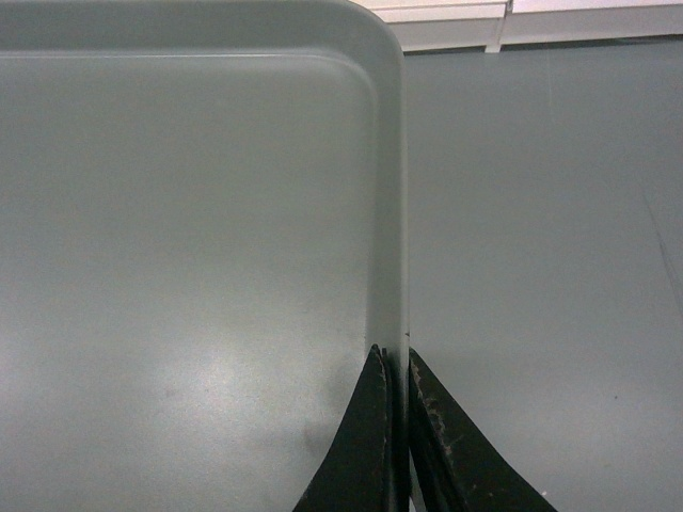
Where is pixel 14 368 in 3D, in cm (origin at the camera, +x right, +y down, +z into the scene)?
(-8.5, 2.7, 10.8)

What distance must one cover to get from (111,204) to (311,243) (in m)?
0.062

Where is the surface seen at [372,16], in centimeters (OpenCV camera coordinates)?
(0.8, -7.8, 13.3)

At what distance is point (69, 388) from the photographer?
105 mm

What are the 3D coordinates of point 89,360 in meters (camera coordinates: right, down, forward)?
(-0.066, 0.025, 0.108)

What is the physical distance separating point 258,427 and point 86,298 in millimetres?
60

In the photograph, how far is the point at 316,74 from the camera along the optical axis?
14.7 cm

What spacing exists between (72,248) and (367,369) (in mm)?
94

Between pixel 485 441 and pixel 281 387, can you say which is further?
pixel 281 387

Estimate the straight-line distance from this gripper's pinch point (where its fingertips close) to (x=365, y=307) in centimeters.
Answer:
1.6

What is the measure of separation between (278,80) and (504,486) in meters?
0.137

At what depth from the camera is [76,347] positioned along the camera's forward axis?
10.9cm

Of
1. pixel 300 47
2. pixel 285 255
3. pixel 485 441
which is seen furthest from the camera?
pixel 300 47

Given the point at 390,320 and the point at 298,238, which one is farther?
the point at 298,238

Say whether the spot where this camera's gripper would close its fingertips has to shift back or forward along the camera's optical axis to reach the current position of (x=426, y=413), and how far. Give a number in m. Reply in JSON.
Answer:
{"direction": "back", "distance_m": 0.026}

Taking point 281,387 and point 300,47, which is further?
point 300,47

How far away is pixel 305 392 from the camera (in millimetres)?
104

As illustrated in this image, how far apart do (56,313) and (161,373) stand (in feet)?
0.117

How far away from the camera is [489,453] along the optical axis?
0.220ft

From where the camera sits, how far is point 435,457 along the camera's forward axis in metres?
0.069

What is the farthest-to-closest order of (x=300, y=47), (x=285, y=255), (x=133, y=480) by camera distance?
1. (x=300, y=47)
2. (x=285, y=255)
3. (x=133, y=480)

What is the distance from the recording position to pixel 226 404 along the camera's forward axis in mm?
103

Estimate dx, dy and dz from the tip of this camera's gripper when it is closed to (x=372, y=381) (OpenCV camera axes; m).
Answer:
(-0.004, 0.000, -0.018)

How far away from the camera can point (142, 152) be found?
13.6 cm

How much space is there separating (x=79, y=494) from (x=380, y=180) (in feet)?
0.360

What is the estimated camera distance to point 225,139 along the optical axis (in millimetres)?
137

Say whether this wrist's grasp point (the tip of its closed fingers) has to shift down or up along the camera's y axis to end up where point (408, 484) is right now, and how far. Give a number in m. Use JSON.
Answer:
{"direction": "down", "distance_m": 0.021}
